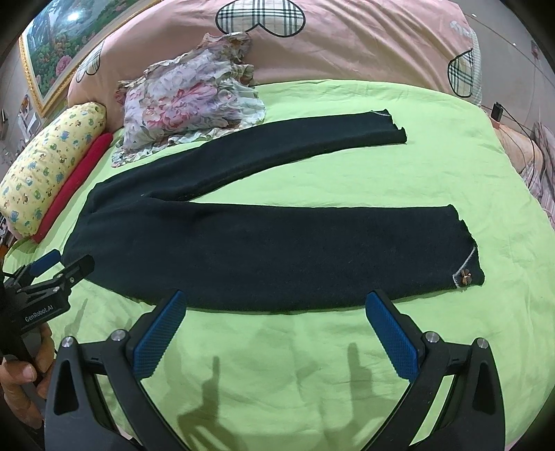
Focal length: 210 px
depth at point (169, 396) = 0.13 m.
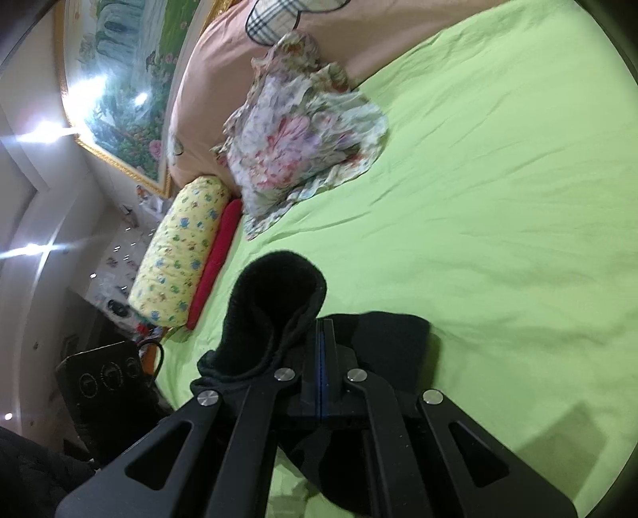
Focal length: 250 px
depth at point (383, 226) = 0.24 m.
